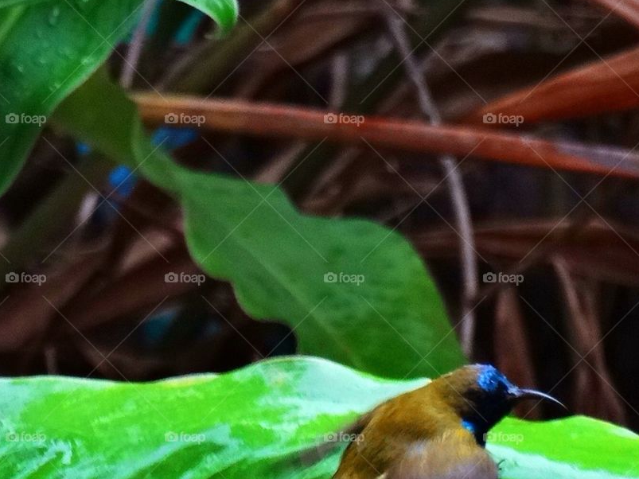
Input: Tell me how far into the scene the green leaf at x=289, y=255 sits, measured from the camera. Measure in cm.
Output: 58.3
